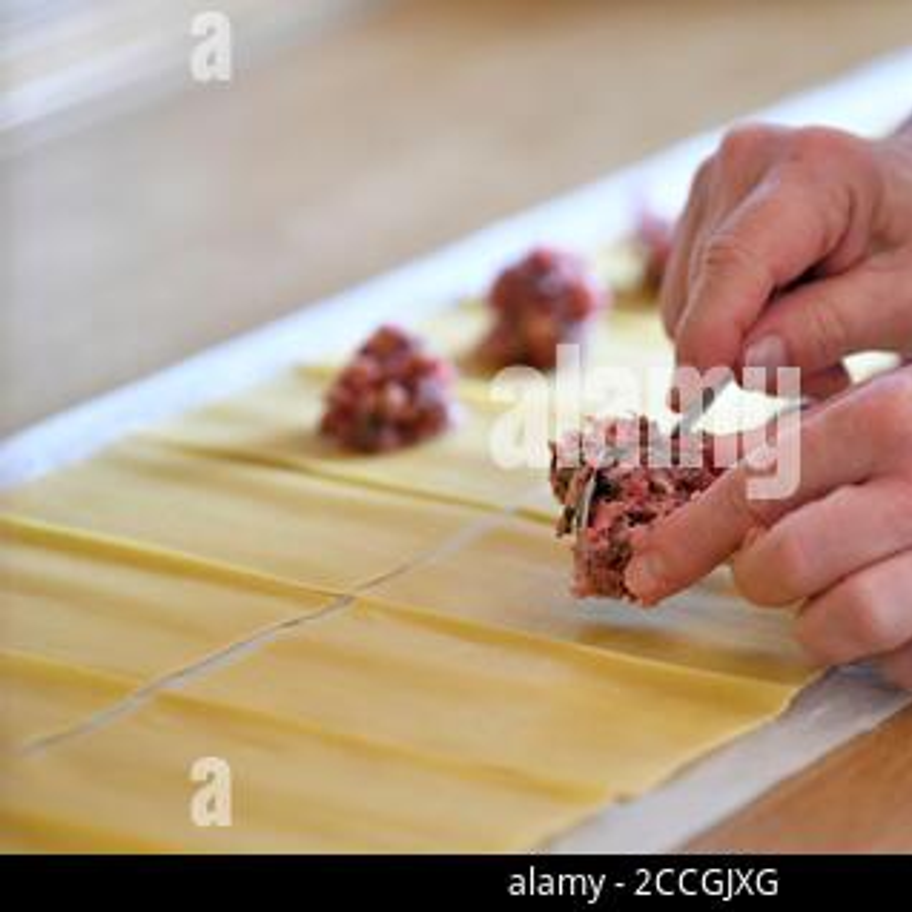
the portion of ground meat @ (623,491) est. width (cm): 5
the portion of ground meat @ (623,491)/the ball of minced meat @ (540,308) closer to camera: portion of ground meat
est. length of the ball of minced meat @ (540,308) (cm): 4
